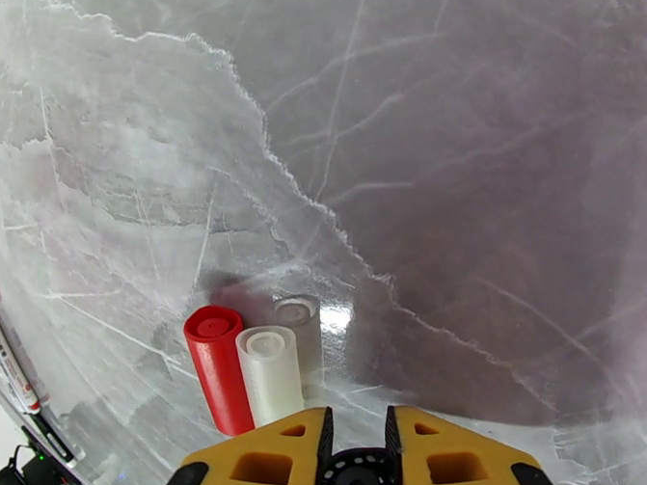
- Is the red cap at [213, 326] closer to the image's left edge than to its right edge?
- Yes.
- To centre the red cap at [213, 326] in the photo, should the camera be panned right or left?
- Left.
